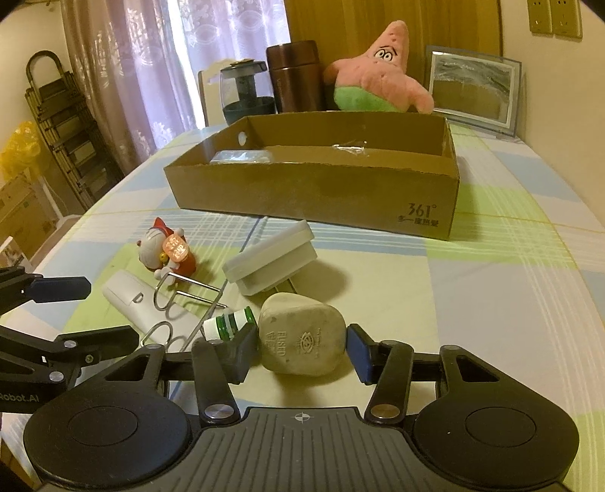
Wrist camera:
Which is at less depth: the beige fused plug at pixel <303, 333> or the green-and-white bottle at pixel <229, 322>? the beige fused plug
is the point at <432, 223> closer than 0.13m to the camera no
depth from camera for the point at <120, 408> approximately 49mm
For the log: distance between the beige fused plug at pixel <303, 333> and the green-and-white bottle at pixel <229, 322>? approximately 58mm
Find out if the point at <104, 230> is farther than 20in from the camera no
